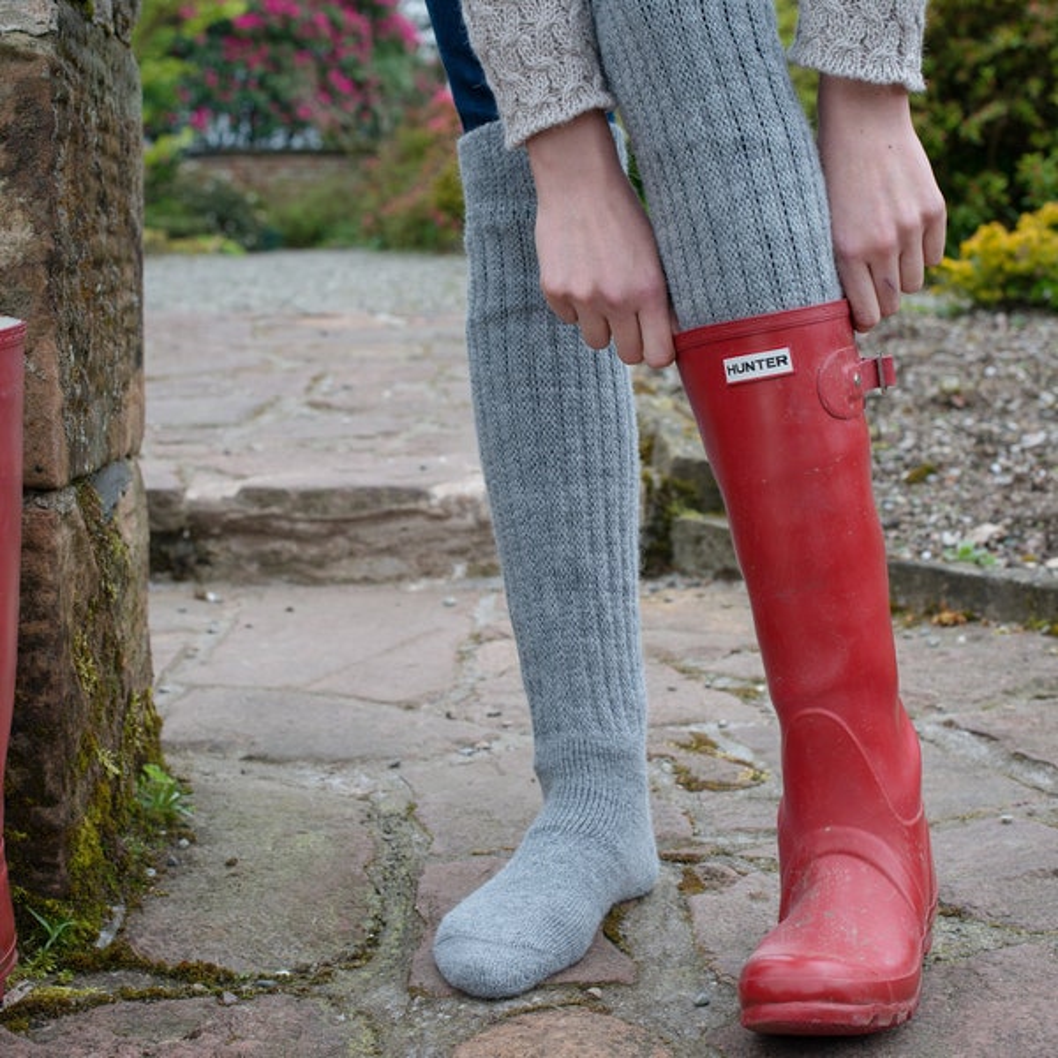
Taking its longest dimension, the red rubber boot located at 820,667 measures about forty centimetres.
